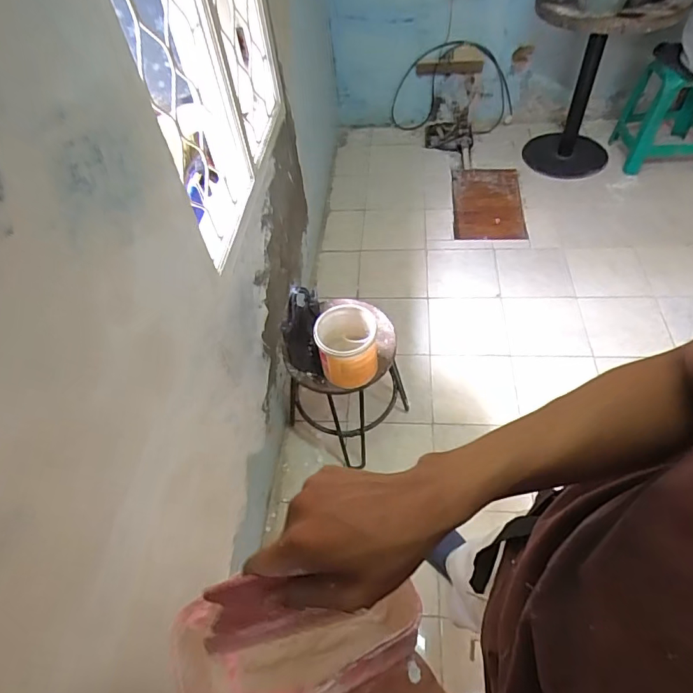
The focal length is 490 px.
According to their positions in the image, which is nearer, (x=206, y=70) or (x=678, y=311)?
(x=206, y=70)

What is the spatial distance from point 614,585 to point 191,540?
0.878 meters

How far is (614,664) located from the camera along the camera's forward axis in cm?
30.8

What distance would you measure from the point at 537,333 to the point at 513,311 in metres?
0.133

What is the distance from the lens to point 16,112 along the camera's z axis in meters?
0.551

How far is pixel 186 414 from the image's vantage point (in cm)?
105.4

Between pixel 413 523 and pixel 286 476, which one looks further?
pixel 286 476

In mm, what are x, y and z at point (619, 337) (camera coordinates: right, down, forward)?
(1077, -34, 1932)

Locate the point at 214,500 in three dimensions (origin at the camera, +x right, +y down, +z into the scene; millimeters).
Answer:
(-306, 357, 1133)

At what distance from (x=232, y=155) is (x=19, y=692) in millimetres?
1181

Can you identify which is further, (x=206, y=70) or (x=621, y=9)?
(x=621, y=9)

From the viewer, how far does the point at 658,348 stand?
1.933m

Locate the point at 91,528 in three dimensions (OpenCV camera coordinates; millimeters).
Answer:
(-413, 295, 792)

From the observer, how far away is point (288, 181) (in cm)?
183.4

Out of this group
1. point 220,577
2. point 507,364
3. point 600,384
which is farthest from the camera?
point 507,364

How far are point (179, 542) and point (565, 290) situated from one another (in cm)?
178.5

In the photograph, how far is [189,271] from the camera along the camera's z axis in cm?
101.3

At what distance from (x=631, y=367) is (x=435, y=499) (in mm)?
212

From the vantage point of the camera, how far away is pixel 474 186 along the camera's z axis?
266.0 centimetres

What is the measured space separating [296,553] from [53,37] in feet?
2.213

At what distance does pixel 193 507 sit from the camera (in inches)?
41.12

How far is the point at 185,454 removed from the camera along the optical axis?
1.041 meters

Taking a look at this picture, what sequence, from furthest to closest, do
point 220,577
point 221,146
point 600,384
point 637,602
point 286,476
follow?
point 286,476 → point 221,146 → point 220,577 → point 600,384 → point 637,602
